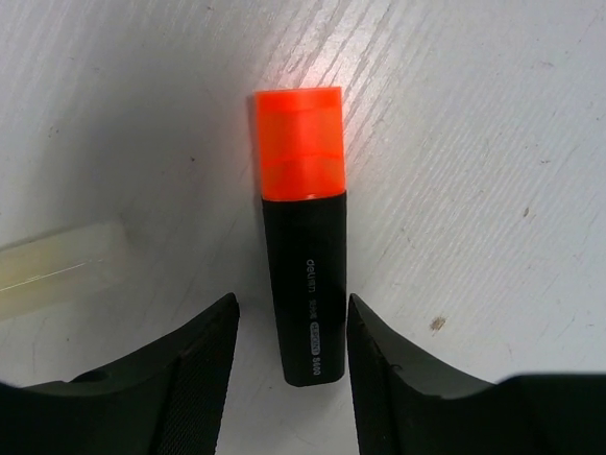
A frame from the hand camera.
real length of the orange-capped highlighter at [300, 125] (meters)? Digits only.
0.099
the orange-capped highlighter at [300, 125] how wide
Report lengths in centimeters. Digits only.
2.6
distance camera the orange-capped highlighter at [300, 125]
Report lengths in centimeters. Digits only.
11.8
